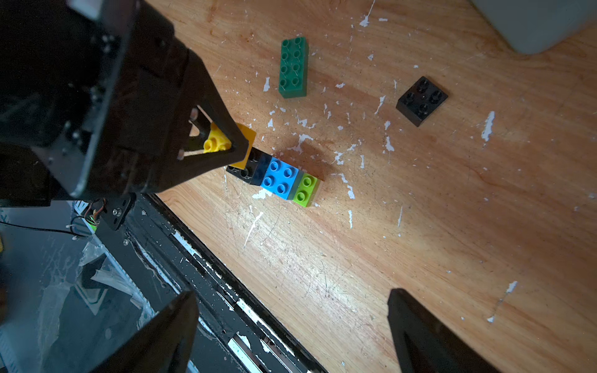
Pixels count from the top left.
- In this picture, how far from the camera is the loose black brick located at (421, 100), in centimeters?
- Depth: 20.9 centimeters.
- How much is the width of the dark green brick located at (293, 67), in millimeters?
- Approximately 35 millimeters.
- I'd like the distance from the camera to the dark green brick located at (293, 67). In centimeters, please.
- Depth: 25.6 centimeters.
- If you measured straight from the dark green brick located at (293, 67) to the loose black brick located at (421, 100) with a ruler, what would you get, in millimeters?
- Just about 146 millimeters.
